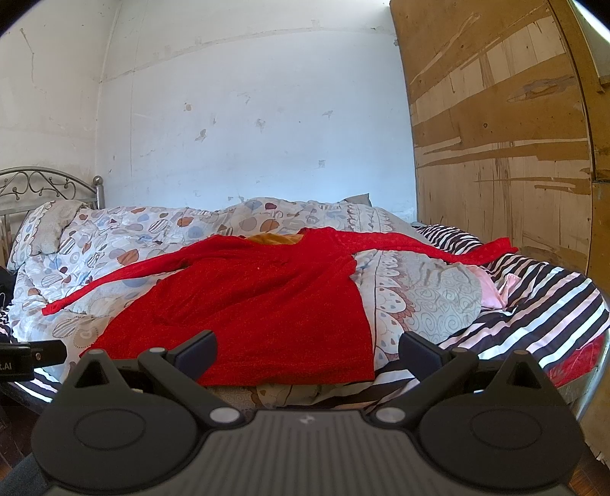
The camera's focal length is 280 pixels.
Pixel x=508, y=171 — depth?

0.77 m

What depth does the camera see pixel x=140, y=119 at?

1.63 m

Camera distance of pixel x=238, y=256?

0.61 m

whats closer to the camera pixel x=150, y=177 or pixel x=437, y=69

pixel x=437, y=69

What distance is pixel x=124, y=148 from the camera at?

1.68 m

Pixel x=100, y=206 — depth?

1.73 m

